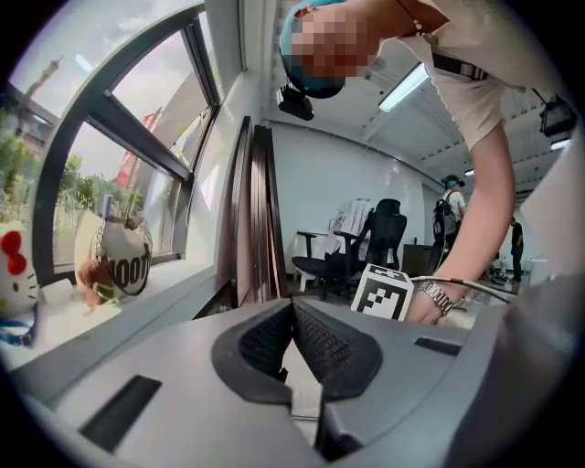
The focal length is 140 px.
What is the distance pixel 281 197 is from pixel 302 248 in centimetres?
89.0

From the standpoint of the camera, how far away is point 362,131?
2355 mm

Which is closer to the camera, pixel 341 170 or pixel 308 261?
pixel 308 261

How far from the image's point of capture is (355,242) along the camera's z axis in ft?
4.463

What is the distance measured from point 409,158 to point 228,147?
4147 mm

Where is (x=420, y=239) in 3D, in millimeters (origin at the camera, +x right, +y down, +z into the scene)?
(3263, 173, 2825)

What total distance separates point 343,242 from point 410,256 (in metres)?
2.281

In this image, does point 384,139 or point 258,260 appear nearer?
point 258,260

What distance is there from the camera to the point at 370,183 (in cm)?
256.4

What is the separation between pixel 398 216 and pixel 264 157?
1546 millimetres

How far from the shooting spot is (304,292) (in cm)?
136.2

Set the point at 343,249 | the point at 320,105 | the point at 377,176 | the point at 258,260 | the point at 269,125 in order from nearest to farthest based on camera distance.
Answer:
the point at 258,260 → the point at 343,249 → the point at 320,105 → the point at 269,125 → the point at 377,176

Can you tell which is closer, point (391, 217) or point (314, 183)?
point (391, 217)

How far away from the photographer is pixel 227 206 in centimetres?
109.7

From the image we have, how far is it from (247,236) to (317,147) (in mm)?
2180

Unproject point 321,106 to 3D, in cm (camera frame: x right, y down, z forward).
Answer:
(49.5, -225.5, 193.2)

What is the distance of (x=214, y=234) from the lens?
0.983 meters

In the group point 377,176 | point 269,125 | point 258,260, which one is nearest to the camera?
point 258,260

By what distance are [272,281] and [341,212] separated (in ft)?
3.701

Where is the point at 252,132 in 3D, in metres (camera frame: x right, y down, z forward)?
(-0.437, -1.066, 1.258)

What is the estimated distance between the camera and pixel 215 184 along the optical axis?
0.993 m

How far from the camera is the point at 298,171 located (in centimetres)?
229.4

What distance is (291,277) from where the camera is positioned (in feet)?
7.255
